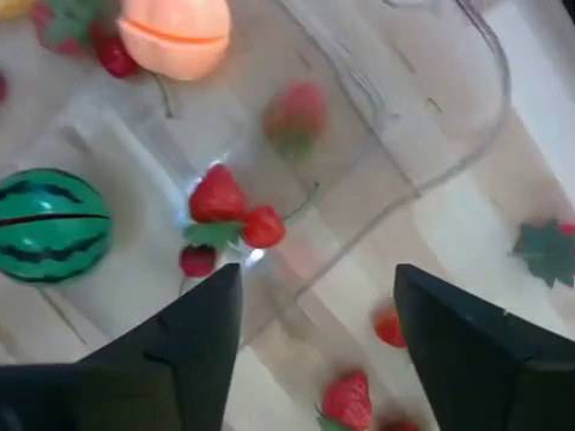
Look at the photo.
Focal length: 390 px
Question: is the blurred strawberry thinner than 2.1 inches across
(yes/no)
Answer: yes

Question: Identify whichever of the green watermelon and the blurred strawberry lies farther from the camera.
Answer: the blurred strawberry

